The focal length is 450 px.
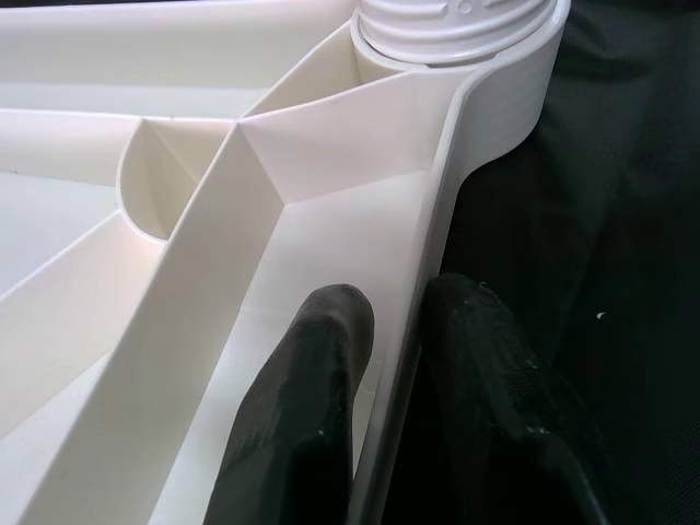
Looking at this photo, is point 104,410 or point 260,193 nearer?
point 104,410

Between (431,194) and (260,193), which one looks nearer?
(431,194)

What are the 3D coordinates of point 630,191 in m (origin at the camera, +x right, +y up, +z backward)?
(0.080, 0.020, -0.127)

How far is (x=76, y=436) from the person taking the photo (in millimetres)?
95

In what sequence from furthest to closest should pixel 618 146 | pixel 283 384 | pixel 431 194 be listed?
1. pixel 618 146
2. pixel 431 194
3. pixel 283 384

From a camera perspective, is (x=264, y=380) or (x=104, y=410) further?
(x=104, y=410)

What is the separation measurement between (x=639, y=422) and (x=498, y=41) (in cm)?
9.8

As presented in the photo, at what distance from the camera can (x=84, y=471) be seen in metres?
0.10

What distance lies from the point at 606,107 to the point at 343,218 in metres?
0.10

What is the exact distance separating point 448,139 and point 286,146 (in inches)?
2.33

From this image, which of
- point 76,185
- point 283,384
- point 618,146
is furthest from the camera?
point 76,185

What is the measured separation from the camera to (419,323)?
0.09 metres

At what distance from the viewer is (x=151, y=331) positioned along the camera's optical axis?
111 mm

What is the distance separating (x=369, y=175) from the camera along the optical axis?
0.15 meters

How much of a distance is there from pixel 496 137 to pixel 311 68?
0.229 ft

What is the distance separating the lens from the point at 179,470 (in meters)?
0.12

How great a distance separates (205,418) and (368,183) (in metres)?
0.09

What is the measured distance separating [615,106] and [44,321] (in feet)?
0.64

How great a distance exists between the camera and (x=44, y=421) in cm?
13.9

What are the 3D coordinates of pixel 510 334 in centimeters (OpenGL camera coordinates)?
(2.4, -1.1, -6.8)

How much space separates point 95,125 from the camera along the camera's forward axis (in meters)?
0.16

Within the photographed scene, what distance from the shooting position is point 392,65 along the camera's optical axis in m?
0.13

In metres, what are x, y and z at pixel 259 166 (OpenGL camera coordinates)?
(-0.032, 0.033, -0.153)
